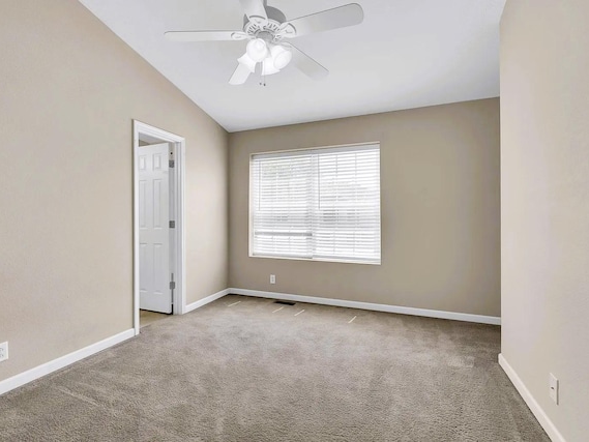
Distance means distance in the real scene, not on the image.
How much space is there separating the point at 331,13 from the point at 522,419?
8.58 feet

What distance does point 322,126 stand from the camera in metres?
4.60

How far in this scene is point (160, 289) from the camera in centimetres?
417

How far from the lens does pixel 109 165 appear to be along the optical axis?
3.11m

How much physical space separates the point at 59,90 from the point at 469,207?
419cm

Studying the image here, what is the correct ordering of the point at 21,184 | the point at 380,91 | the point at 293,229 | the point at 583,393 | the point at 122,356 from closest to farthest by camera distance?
the point at 583,393, the point at 21,184, the point at 122,356, the point at 380,91, the point at 293,229

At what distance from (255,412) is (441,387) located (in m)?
1.33

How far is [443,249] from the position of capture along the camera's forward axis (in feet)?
13.2

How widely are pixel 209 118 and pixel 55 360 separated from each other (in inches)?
131

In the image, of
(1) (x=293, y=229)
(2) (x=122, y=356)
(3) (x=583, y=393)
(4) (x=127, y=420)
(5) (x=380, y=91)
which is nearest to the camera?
(3) (x=583, y=393)

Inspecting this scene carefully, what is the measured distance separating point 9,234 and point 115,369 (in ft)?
4.22

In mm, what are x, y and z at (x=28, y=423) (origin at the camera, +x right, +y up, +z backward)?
(-1574, -1199, -1926)

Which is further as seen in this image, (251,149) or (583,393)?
(251,149)

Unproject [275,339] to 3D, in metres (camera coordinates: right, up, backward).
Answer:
(-0.19, -1.18, -3.35)

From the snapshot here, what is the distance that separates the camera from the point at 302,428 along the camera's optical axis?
1.94m

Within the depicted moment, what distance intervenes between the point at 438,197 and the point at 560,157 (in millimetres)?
2260

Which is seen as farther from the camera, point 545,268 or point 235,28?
point 235,28

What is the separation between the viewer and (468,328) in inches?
145

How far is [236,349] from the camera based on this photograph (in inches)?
122

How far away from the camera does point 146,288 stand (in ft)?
14.1

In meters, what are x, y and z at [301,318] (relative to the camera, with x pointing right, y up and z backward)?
(0.08, -1.16, -4.02)

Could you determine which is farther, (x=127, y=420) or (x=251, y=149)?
(x=251, y=149)

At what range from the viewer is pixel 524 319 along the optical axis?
230 centimetres
